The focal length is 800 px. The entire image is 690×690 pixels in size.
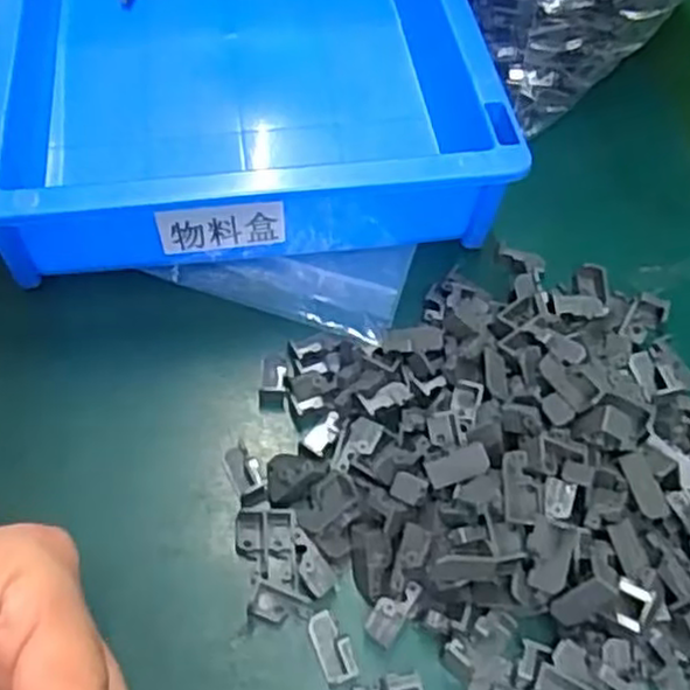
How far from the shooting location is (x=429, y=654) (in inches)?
10.96

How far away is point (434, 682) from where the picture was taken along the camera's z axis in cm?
27.5

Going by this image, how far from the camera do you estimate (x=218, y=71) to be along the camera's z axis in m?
0.40

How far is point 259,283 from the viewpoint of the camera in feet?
1.11

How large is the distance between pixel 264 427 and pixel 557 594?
4.55 inches

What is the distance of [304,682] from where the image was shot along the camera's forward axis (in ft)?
0.89

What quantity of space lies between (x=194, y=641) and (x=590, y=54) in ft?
1.01

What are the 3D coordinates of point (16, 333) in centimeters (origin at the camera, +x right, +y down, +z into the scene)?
(-13.6, -0.6, 32.1)

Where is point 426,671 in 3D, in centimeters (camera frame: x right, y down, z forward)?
(2.4, 10.2, 27.6)

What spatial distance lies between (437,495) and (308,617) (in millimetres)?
59

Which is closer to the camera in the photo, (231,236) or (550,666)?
(550,666)

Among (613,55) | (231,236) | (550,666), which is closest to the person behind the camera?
(550,666)

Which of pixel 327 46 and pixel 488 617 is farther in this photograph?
pixel 327 46

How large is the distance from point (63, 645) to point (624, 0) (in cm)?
34.9

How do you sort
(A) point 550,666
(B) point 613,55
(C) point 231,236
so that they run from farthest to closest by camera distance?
(B) point 613,55 > (C) point 231,236 > (A) point 550,666

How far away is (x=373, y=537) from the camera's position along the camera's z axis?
0.930 ft

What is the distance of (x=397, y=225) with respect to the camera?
1.131 feet

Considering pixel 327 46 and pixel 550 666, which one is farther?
pixel 327 46

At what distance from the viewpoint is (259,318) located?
328mm

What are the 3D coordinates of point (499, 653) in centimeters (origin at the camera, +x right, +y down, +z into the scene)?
(4.8, 9.6, 27.8)

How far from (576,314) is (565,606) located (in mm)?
111

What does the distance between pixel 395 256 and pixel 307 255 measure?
38 millimetres

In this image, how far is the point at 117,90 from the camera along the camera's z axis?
396mm
